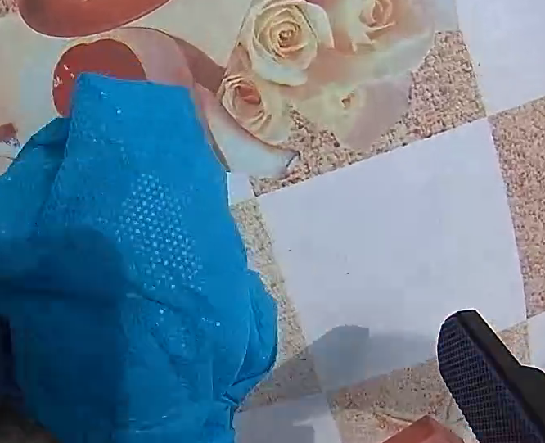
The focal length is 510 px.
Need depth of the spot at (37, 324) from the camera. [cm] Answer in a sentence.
It's about 9.3cm away.
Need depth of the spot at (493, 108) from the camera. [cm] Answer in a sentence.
It's about 12.3cm away.
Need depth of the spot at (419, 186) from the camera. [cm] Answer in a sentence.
It's about 13.0cm away.
